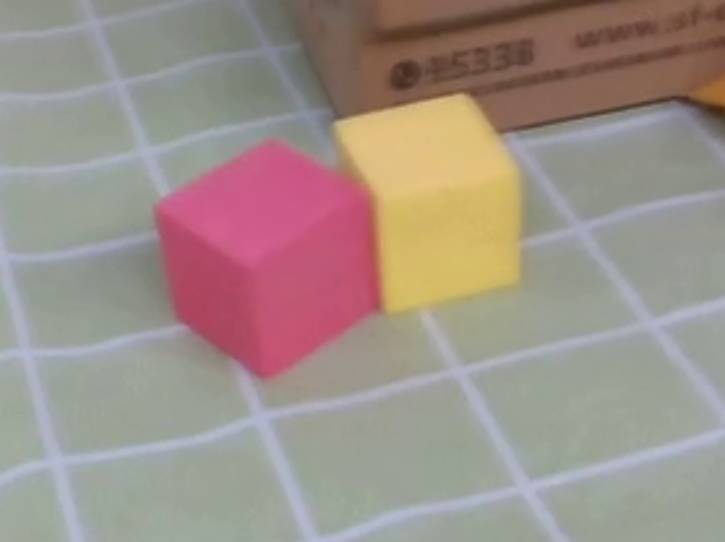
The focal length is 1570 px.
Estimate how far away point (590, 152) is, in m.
0.445
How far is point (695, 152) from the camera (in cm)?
43.9
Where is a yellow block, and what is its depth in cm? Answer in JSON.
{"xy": [434, 165], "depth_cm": 38.1}
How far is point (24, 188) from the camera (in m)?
0.458
